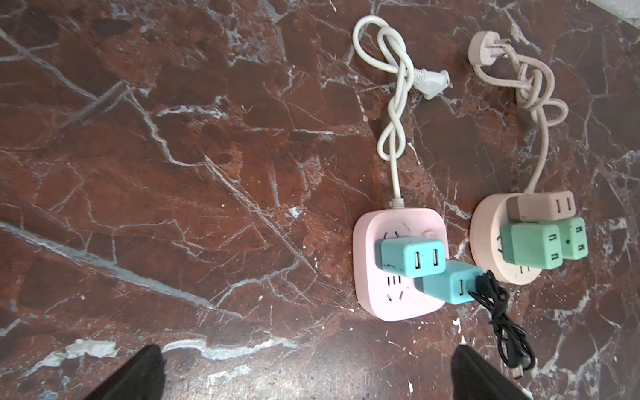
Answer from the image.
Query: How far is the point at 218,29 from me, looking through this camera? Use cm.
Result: Depth: 25.3 centimetres.
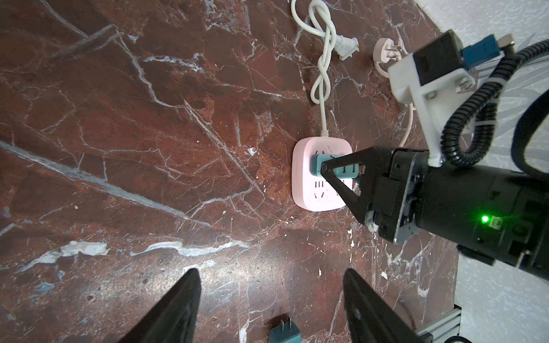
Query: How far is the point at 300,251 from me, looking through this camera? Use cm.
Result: Depth: 29.5 centimetres.
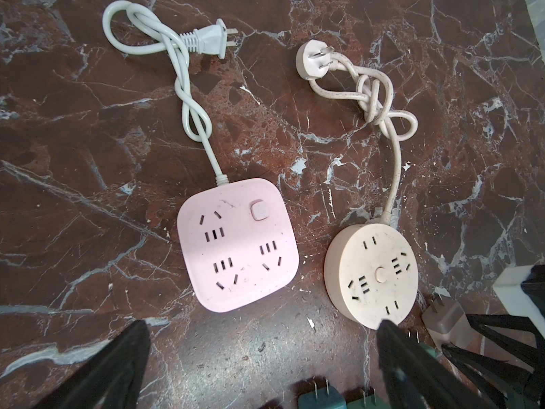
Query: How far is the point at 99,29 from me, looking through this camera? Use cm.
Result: Depth: 21.2 centimetres.
